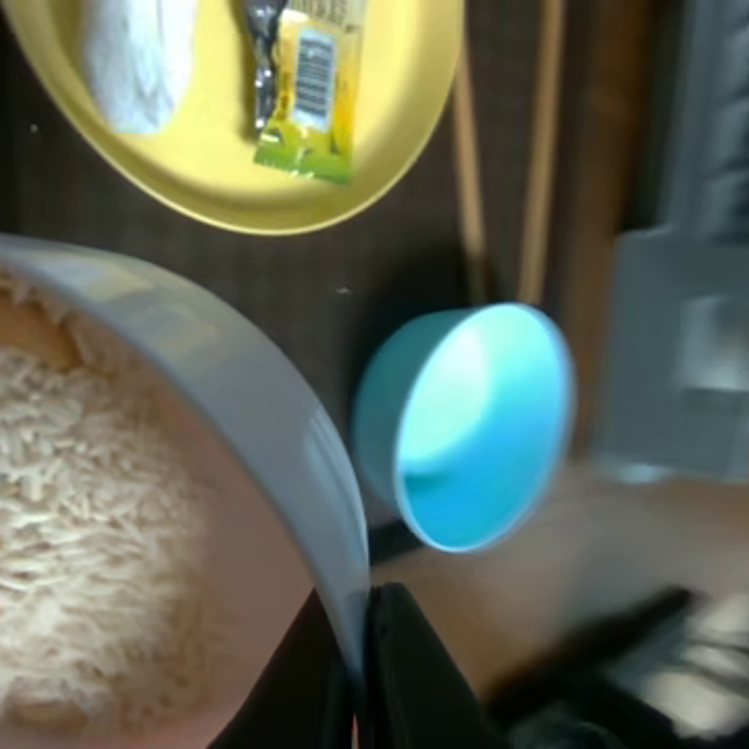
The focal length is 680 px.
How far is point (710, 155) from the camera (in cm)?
39.1
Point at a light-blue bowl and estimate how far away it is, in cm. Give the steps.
Position in the image: (465, 396)
Edges: (462, 311), (462, 550)
Size in pixels = 550 - 311 = 239 px
Physical size ≈ 11.9 cm
Distance = focal length * physical size / size in pixels = 680 * 11.9 / 239 = 33.9 cm
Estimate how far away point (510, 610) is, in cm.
47.7
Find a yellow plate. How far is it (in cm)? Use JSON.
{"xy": [192, 167], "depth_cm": 24.8}
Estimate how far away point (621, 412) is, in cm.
44.9
